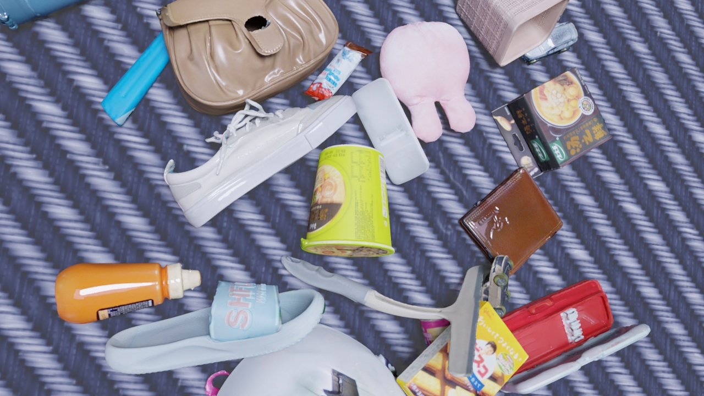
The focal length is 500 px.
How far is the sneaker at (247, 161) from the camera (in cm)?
60.0
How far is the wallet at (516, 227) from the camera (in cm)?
69.0
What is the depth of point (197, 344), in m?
0.53
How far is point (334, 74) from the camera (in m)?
0.64
